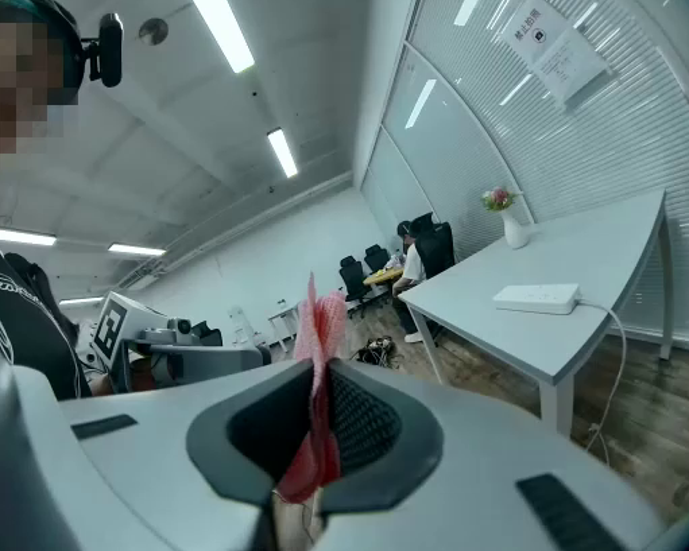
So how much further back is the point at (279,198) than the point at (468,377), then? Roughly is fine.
3.3 m
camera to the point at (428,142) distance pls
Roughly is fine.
1.7 m
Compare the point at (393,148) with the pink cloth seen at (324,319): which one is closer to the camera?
the pink cloth seen at (324,319)
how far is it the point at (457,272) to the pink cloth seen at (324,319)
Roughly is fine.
1.2 m
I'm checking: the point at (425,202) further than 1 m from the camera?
yep
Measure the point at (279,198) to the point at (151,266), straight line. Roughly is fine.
4.0 m
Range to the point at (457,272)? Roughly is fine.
1.1 m
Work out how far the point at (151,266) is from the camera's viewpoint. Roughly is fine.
4.1 m
